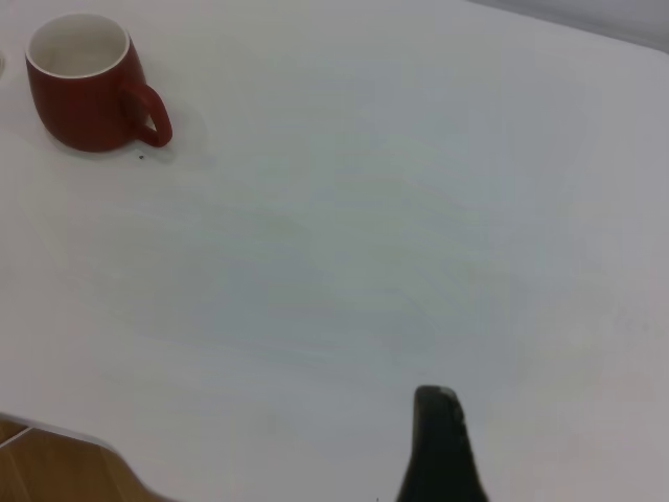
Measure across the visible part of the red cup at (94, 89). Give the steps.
Real size ~ 9.5 cm
Endpoints: (39, 117), (141, 66)
Apparent size = sqrt((141 - 39)**2 + (117 - 66)**2) = 114 px
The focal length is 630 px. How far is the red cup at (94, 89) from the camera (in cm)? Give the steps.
Distance from the camera = focal length * real size / apparent size = 630 * 9.5 / 114 = 52.5 cm
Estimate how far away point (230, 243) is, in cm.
53.4
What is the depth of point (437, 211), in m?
0.57
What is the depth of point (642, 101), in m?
0.66
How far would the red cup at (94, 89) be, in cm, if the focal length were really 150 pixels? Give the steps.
Distance from the camera = focal length * real size / apparent size = 150 * 9.5 / 114 = 12.5 cm
